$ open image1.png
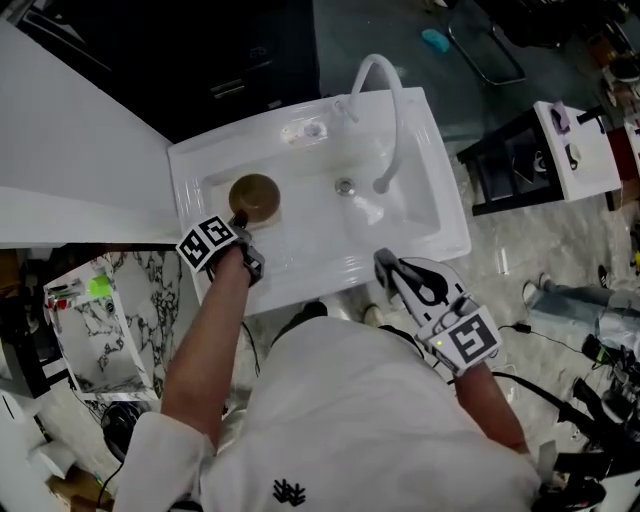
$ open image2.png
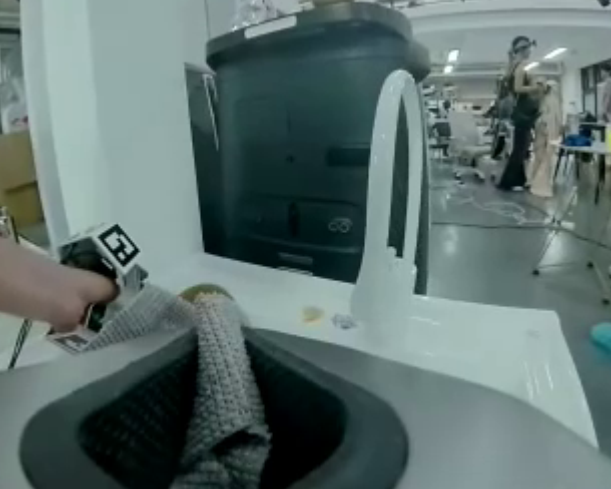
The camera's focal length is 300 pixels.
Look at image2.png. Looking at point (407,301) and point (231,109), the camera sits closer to point (407,301).
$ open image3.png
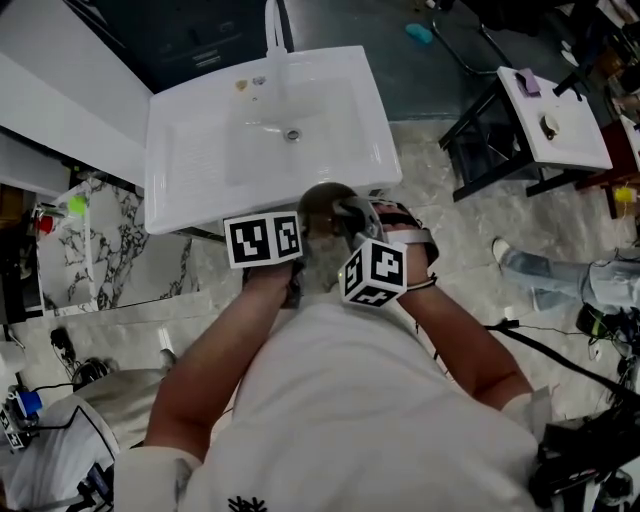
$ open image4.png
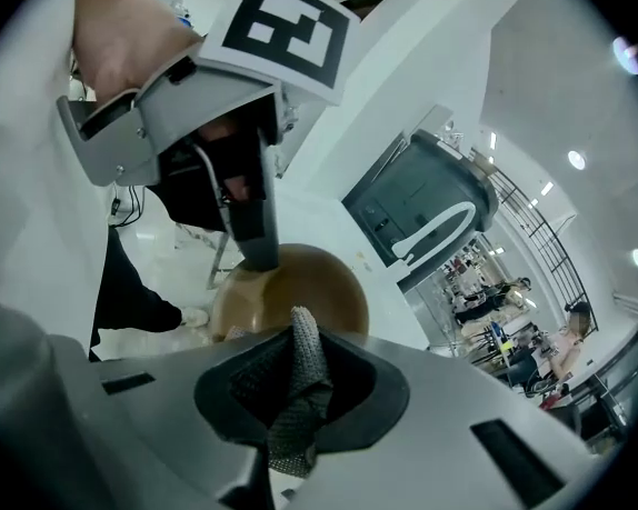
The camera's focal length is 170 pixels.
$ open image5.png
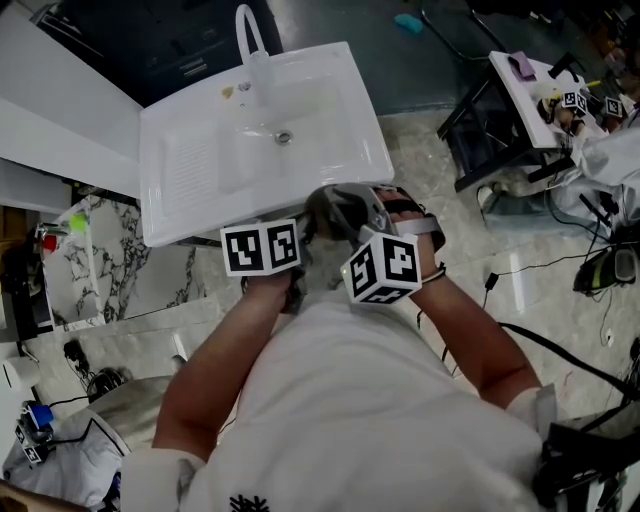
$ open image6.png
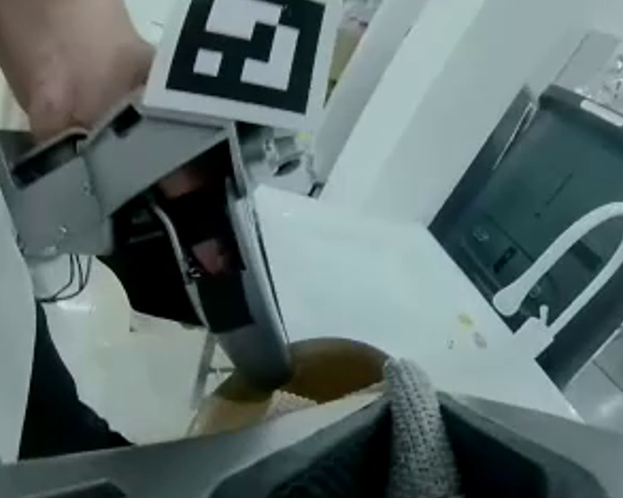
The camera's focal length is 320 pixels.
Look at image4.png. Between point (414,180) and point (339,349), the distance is thirty-four inches.
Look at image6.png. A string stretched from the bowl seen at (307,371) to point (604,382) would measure one hundred eleven inches.
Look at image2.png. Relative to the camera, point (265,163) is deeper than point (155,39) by eleven inches.
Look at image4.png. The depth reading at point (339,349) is three inches.
